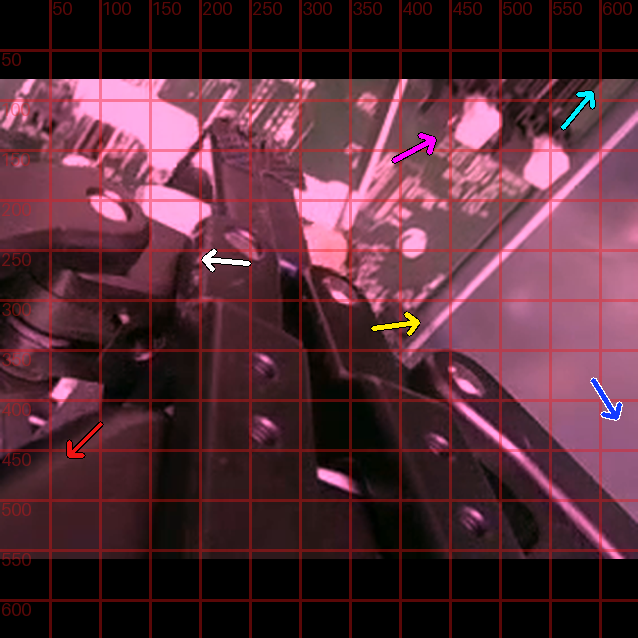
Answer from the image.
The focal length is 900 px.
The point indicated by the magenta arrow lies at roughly 22.6 centimetres from the camera.
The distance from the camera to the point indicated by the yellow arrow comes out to 26.0 centimetres.
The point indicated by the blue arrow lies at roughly 23.2 centimetres from the camera.
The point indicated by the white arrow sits 11.4 centimetres from the camera.
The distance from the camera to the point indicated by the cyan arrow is 22.0 centimetres.
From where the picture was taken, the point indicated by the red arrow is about 7.6 centimetres away.
